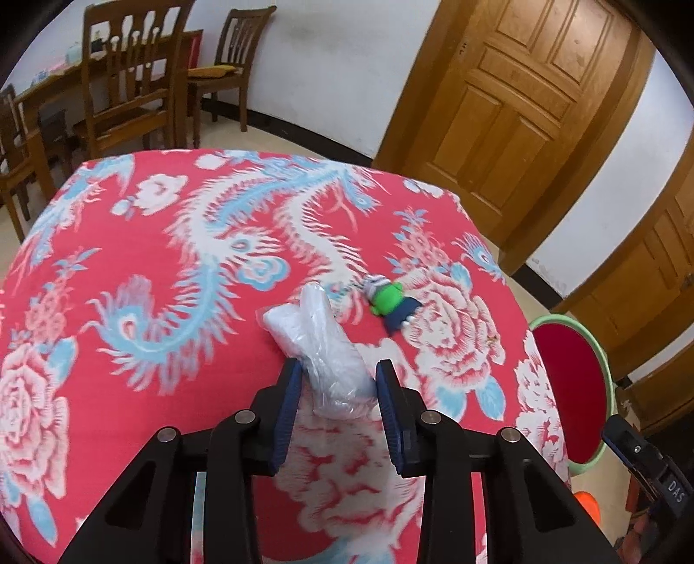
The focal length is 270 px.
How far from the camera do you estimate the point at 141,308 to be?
148mm

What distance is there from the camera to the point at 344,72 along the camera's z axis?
1.052 meters

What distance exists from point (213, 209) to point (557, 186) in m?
1.494

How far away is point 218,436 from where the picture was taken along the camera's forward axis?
2.57 inches

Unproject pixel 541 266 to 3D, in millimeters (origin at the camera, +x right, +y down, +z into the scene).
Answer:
(1081, -164, 1144)

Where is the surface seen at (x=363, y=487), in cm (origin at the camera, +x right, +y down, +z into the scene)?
(1.3, 11.0, 12.6)

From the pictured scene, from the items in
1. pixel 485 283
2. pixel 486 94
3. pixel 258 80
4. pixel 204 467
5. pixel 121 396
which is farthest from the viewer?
pixel 258 80

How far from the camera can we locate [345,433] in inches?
5.65

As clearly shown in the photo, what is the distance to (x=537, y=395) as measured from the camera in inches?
7.67

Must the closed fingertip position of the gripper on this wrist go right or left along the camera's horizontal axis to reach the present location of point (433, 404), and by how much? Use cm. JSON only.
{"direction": "right", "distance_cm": 6.5}

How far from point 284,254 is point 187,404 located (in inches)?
5.26

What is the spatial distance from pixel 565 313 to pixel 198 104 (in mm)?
2415

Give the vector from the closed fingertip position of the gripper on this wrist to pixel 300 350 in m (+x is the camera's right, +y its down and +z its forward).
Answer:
(-0.020, -0.007, 0.004)

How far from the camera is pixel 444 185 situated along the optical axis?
4.582 feet

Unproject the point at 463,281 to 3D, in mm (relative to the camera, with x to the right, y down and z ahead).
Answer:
(125, -16, 254)

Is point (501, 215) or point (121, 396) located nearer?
point (121, 396)

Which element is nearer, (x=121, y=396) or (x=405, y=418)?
(x=405, y=418)

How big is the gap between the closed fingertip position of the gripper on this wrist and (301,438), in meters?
0.050

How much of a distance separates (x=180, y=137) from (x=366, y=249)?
4.337ft

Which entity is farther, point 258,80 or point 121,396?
point 258,80

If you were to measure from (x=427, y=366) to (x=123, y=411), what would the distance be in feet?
0.680

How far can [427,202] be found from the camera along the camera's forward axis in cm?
33.1

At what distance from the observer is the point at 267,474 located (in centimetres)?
6.6

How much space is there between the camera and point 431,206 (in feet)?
1.070

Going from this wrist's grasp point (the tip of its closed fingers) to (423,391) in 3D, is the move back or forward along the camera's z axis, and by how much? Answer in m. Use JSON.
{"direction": "forward", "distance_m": 0.041}

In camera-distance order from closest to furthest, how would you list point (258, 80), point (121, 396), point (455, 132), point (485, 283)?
1. point (121, 396)
2. point (485, 283)
3. point (455, 132)
4. point (258, 80)

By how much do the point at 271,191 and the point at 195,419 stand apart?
0.219 metres
